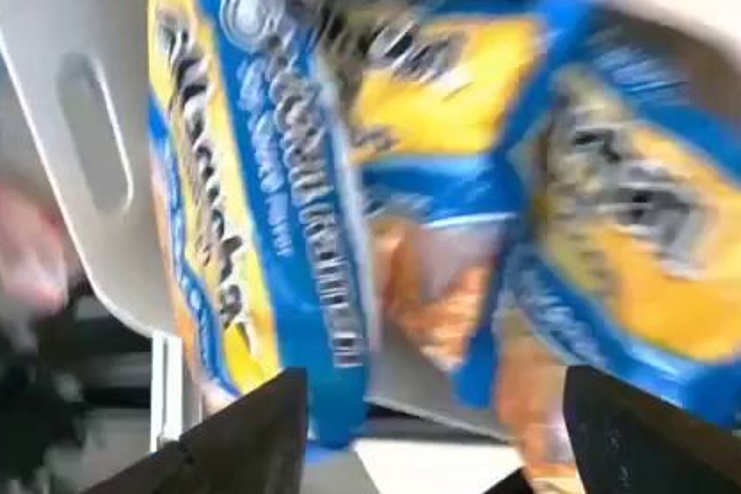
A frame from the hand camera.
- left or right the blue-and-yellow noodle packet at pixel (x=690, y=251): right
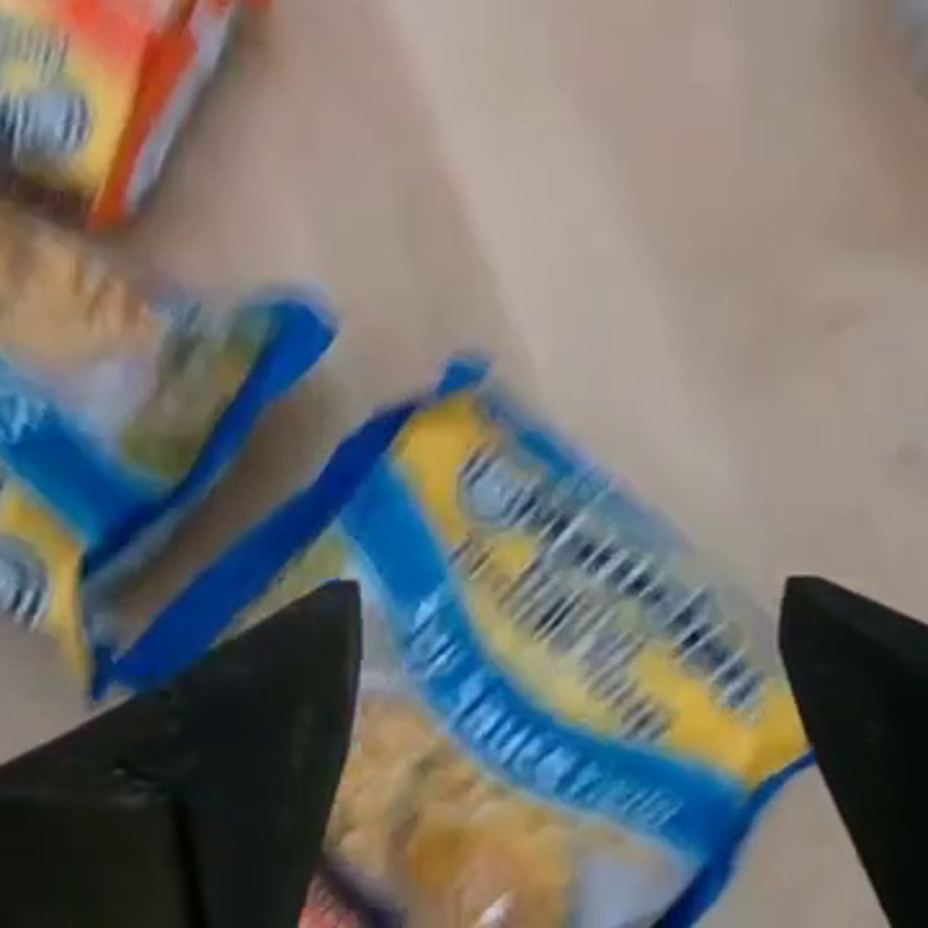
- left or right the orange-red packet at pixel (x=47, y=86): left
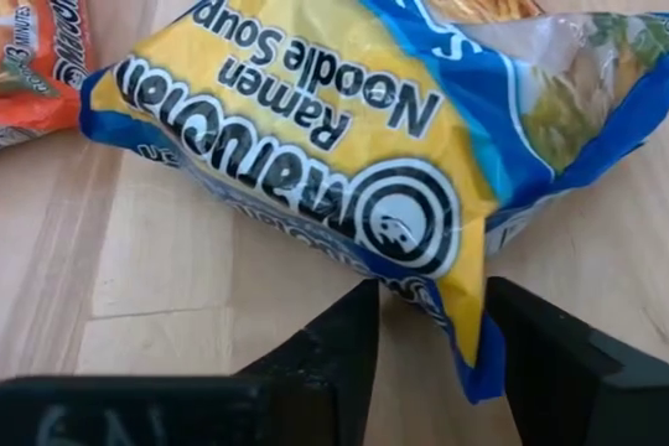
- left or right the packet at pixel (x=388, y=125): left
